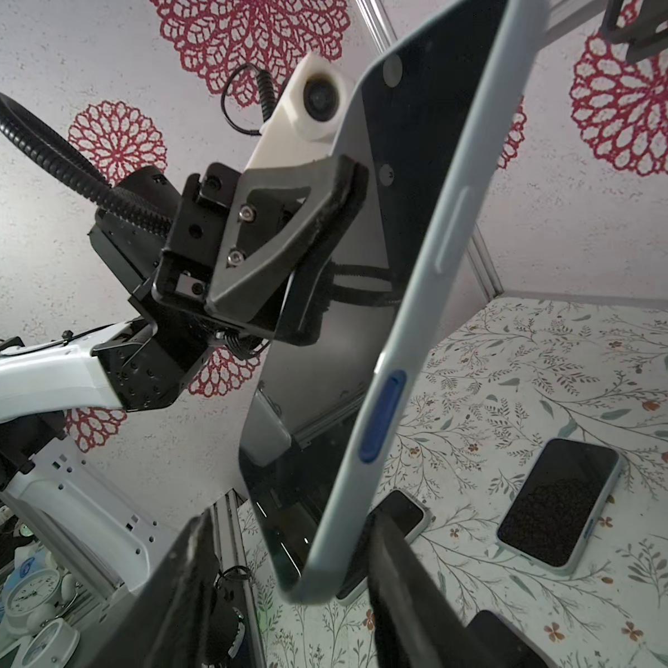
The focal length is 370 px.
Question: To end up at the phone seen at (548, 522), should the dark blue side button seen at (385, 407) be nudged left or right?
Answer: right

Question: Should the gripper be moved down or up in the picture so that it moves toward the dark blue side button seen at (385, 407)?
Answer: up

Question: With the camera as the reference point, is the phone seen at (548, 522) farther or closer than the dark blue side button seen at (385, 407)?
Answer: farther

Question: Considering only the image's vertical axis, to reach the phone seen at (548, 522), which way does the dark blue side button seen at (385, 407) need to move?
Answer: down

